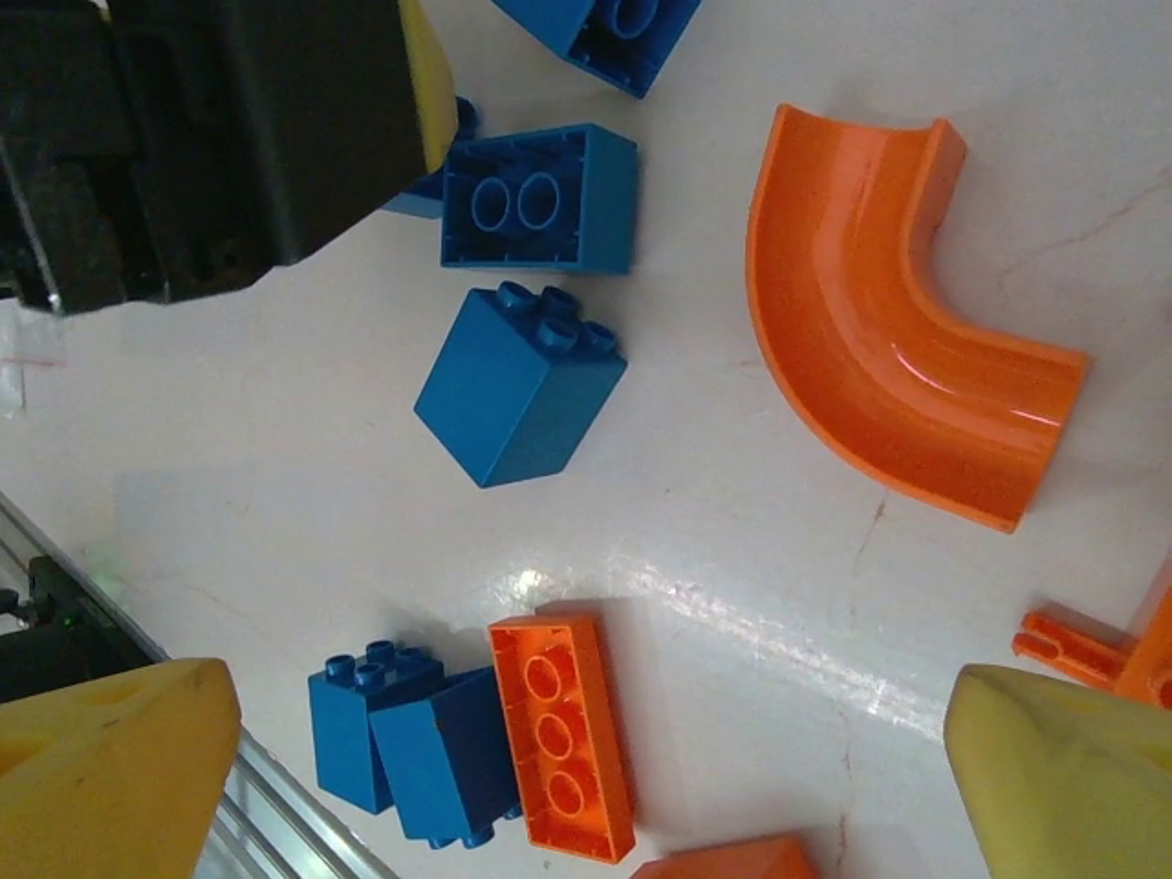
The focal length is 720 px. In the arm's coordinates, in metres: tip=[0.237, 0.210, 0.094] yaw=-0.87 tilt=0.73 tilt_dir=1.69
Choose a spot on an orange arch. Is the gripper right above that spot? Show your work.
Orange arch: at (879, 350)
Spot straight below the gripper: (813, 564)
Offset right in the image ≈ 0.016 m
Offset up in the image ≈ 0.047 m
Image right, in the arm's axes = (cos(yaw), sin(yaw)) = (cos(-0.87), sin(-0.87)) = (0.645, -0.764)
Image up, in the arm's axes = (-sin(yaw), cos(yaw)) = (0.764, 0.645)
Move = offset right * image right + offset up * image up = 0.016 * (0.645, -0.764) + 0.047 * (0.764, 0.645) = (0.046, 0.018) m
Target = tip + move = (0.237, 0.210) + (0.046, 0.018) = (0.283, 0.228) m
Distance to move = sqrt(0.046^2 + 0.018^2) = 0.049 m
Lined up (within 0.02 m)? 0.049 >= 0.02, so no
